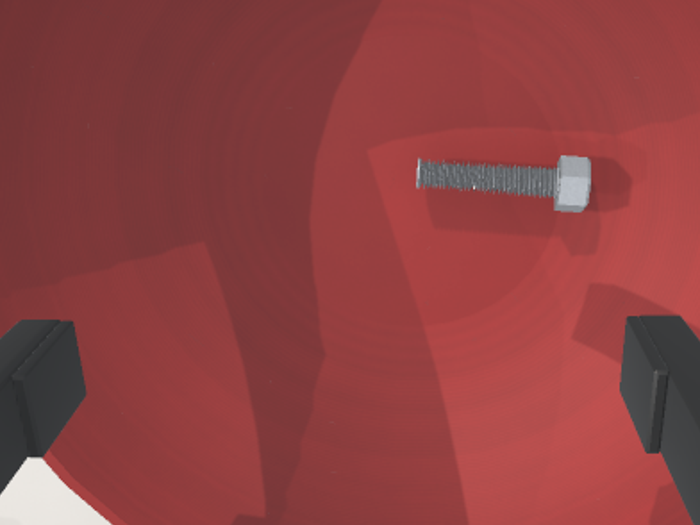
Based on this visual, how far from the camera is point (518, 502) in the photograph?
228mm

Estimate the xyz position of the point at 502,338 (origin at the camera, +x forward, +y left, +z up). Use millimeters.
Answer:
(240, -43, -21)

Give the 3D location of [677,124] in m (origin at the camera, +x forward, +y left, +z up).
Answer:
(0.204, -0.078, 0.033)

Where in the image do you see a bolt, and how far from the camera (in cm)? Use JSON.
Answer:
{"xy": [516, 179], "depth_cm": 21.6}

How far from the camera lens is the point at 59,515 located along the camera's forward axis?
0.290 meters

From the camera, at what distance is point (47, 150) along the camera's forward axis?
0.690 feet

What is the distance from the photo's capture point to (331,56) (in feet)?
0.727

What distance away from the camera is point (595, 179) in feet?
0.726

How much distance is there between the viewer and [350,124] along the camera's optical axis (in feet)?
0.744

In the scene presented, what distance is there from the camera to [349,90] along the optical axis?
0.735 feet

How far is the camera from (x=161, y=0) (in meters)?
0.206

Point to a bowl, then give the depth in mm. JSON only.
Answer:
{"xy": [283, 240], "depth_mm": 241}

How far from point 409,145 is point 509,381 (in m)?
0.071
